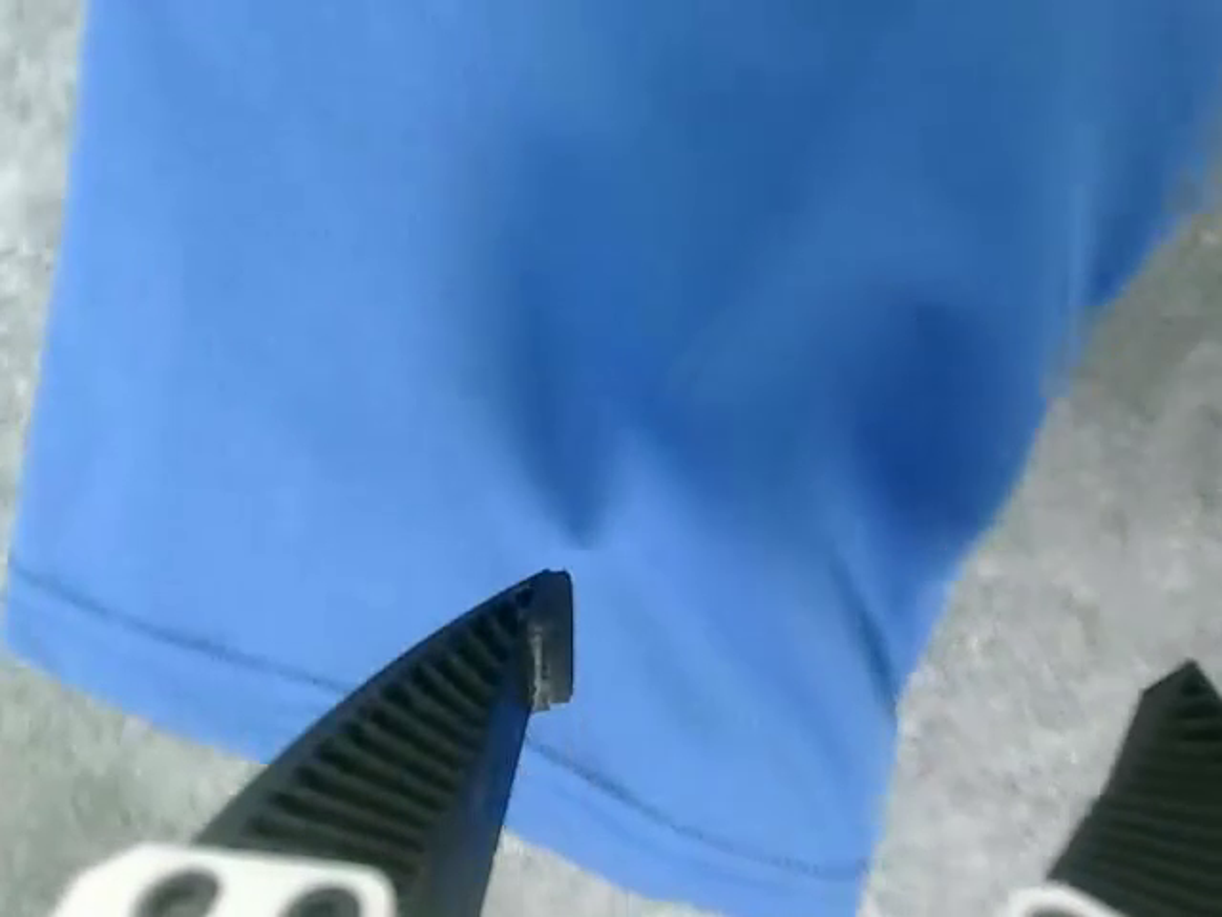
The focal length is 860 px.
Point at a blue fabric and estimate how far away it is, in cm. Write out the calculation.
Position in the image: (575, 285)
Edges: (51, 328), (1023, 465)
Size in pixels = √((1023 − 51)² + (465 − 328)²) = 982 px
Real size ≈ 16.7 cm
Distance = focal length × real size ÷ size in pixels = 860 × 16.7 ÷ 982 = 14.6 cm
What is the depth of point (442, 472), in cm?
15.2
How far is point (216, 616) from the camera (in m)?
0.167
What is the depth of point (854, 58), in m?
0.125
